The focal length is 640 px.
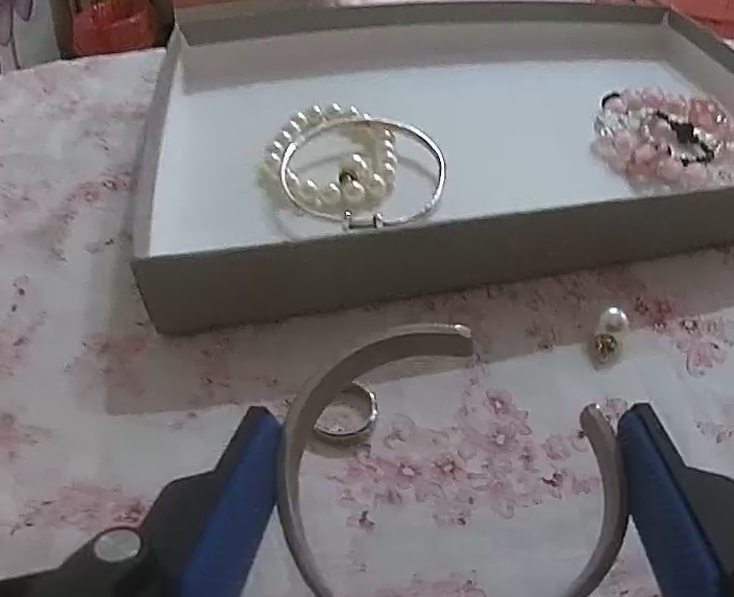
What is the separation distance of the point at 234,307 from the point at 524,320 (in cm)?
9.9

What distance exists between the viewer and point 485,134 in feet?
0.995

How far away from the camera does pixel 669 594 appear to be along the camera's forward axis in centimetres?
8.0

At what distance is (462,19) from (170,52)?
6.88 inches

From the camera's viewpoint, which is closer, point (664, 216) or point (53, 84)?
point (664, 216)

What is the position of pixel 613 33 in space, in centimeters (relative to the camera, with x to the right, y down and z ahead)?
(16.1, -17.6, 37.7)

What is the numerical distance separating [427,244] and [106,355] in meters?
0.117

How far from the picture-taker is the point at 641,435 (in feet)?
0.333

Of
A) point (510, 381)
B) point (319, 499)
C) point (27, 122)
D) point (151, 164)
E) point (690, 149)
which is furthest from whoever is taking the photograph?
point (27, 122)

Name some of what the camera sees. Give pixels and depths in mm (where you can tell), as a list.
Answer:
- pearl bracelet (329, 168)
- pearl earring (609, 332): 205 mm
- shallow grey cardboard tray (455, 272): 219 mm
- small silver ring (344, 414)
- thin silver bangle (423, 191)

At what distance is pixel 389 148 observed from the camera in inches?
11.07

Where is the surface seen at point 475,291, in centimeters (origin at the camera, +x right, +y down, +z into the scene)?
(3.9, -0.2, 22.8)

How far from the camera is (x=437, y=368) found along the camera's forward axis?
20.4 centimetres

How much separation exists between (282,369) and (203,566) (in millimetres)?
124

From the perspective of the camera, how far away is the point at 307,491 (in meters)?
0.175

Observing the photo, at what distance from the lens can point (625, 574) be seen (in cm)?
15.0

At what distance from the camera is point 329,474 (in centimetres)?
17.8

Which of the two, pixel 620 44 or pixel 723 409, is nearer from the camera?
pixel 723 409
